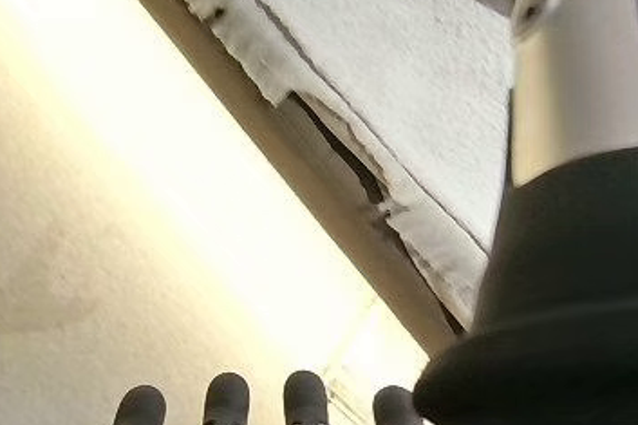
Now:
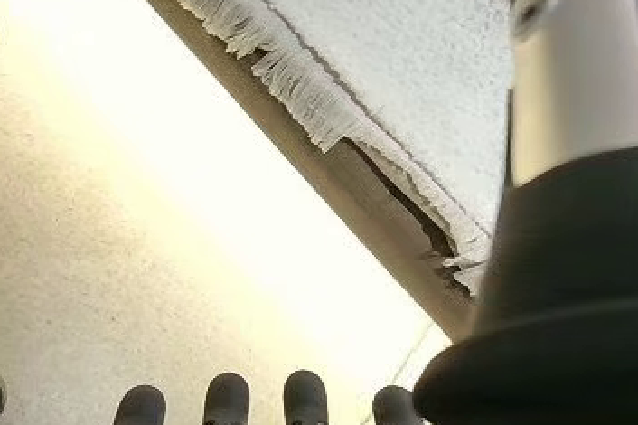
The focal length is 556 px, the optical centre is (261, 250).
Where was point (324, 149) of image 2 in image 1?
[272, 103]
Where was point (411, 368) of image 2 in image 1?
[354, 346]
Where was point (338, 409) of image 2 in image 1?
hidden
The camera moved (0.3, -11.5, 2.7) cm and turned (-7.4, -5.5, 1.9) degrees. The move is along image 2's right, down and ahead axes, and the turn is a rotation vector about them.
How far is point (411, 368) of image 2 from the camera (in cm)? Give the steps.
Match in image 1: (354, 346)
Lens distortion: small
Without the rotation = (354, 346) rotated by (7.4, 5.5, -1.9) degrees = (410, 270)
Parallax in y = 270 - 368 = -98 px
Pixels from centre = 270 - 250 = 20 px
Depth = (focal length * move down - pixels from centre * move ahead) / parallax = (556 * (-11.5) - 20 * 2.7) / (-98) = (-6394 - 54) / (-98) = -6448 / (-98) = 65.8 cm
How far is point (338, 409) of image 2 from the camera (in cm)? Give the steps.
Match in image 1: hidden, so can't triangulate
Estimated depth: about 64.7 cm
